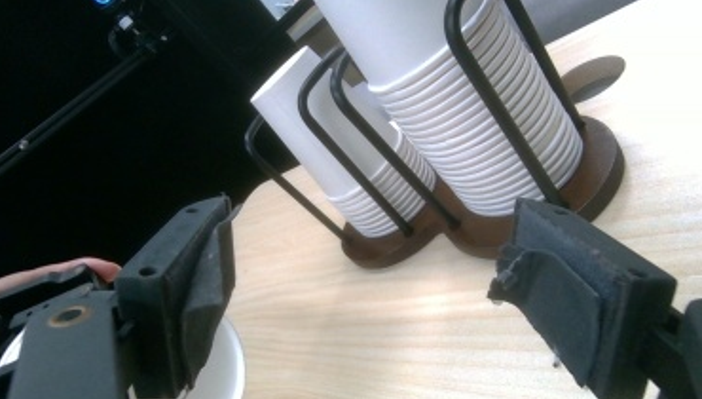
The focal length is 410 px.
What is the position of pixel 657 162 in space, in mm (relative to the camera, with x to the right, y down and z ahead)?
(150, -18, 208)

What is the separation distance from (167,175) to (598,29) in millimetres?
1174

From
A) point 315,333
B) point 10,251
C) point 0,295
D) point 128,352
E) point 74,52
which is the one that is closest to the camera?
point 128,352

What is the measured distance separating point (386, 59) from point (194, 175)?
121.0 centimetres

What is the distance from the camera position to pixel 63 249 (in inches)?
40.03

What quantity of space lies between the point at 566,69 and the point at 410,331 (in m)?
0.23

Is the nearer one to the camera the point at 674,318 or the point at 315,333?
the point at 674,318

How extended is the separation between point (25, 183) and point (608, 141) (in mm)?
1226

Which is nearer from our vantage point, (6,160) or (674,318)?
(674,318)

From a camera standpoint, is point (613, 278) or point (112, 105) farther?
point (112, 105)

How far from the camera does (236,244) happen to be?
0.56 metres

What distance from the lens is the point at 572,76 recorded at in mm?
308

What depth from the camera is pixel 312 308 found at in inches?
12.80

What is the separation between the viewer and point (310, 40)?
2.10 m

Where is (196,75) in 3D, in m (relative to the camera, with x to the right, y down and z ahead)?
(-0.510, -0.409, 1.328)

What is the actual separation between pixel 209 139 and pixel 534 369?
130.5 centimetres

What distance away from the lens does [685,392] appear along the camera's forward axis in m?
0.06

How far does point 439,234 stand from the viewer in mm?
281

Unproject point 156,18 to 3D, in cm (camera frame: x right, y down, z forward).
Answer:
(-61.8, -57.6, 126.8)

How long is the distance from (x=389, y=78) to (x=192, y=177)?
120.1 centimetres

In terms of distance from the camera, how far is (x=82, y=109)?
1.10m

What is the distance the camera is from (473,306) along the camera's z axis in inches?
8.72

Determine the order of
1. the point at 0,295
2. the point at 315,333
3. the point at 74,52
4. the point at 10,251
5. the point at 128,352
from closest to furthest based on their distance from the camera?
the point at 128,352, the point at 0,295, the point at 315,333, the point at 10,251, the point at 74,52
